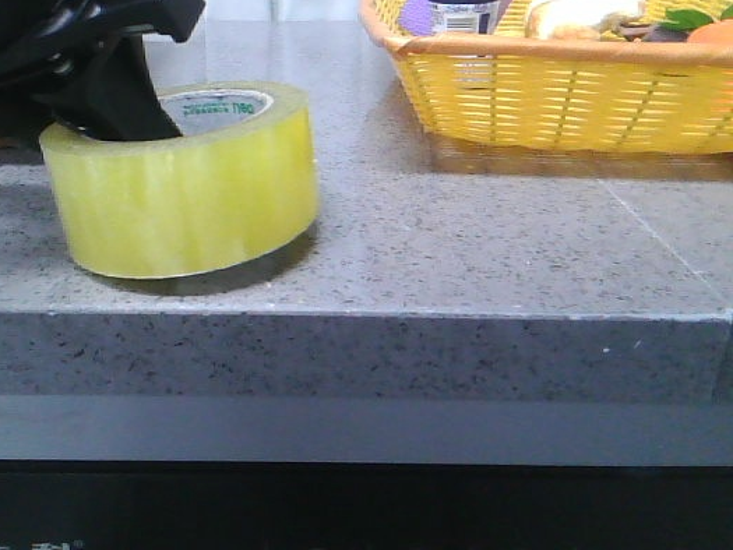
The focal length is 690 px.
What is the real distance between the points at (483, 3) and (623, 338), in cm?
29.0
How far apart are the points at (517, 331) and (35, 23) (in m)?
0.21
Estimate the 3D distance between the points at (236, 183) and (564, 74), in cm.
18.7
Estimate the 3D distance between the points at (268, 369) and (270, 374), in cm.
0.3
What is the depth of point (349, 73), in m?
0.88
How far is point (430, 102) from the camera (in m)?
0.36
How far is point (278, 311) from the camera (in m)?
0.25
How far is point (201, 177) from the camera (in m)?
0.24
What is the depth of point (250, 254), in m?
0.26
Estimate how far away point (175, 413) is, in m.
0.29
